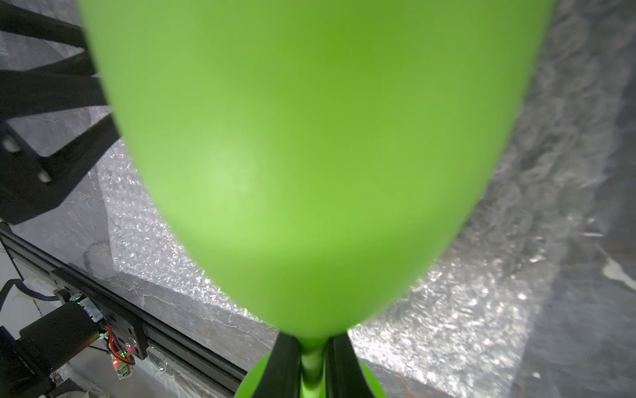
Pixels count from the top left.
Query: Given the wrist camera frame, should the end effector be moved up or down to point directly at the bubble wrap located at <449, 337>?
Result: Go down.
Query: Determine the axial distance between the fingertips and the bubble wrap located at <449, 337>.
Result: Estimated 1.5 centimetres.
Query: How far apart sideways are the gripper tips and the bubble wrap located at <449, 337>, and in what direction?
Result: Around 7.4 centimetres to the right.
